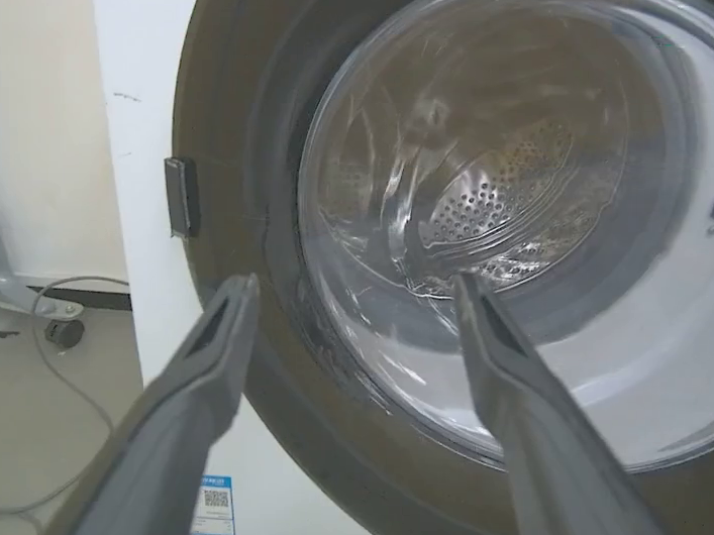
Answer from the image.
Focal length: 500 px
Between the spot at pixel (25, 294) and the spot at pixel (145, 199), the one more in the foreground is the spot at pixel (145, 199).
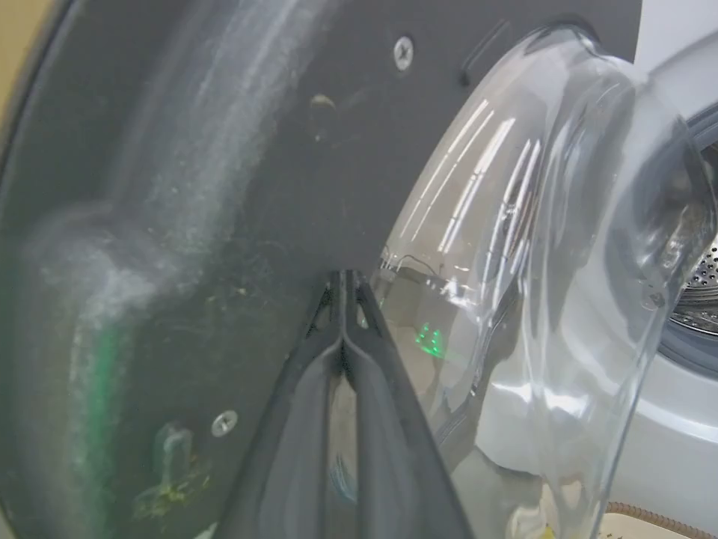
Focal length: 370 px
Between the spot at pixel (680, 489) and the spot at pixel (716, 32), the one more in the foreground is the spot at pixel (716, 32).
